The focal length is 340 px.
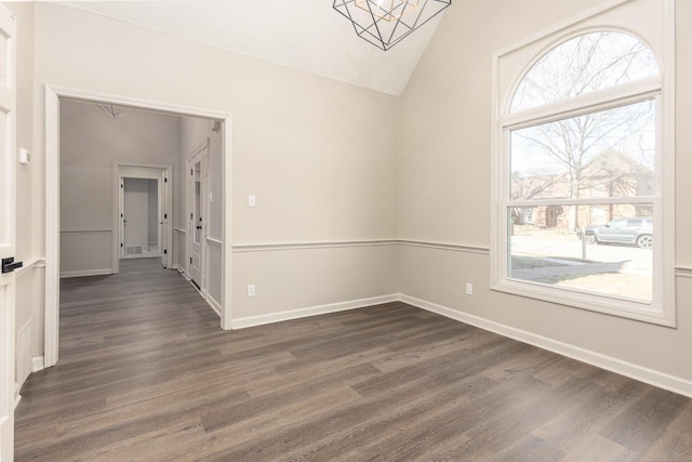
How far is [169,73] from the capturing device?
114 inches

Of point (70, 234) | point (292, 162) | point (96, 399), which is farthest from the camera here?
point (70, 234)

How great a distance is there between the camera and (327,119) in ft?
12.5

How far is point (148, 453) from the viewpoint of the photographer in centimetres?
157

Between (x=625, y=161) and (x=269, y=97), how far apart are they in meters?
3.09

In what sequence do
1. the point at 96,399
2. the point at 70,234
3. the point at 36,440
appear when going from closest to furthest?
the point at 36,440, the point at 96,399, the point at 70,234

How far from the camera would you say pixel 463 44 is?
3500 millimetres

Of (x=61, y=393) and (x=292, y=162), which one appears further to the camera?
(x=292, y=162)

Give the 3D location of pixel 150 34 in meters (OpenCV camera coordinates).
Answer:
(-1.63, -1.65, 2.82)

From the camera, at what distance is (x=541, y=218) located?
299cm

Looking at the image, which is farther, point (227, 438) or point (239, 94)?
point (239, 94)

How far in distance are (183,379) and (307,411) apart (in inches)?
38.4

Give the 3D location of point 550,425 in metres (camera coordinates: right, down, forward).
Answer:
(1.10, 1.05, 1.81)

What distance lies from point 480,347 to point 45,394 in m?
3.11

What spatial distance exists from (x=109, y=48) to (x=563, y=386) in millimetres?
4163

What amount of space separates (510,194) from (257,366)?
270 centimetres

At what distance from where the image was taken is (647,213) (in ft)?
7.67

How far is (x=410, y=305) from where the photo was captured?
165 inches

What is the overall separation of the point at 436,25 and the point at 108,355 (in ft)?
14.8

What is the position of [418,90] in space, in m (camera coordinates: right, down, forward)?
(0.88, -1.69, 4.05)

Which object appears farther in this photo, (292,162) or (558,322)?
(292,162)

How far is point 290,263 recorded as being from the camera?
363 centimetres

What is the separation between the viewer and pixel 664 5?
2188 mm
